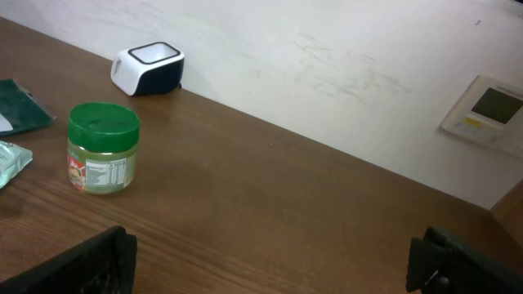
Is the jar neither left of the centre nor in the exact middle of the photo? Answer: no
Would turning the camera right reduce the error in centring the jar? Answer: no
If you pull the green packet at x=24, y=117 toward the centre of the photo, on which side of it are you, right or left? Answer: right
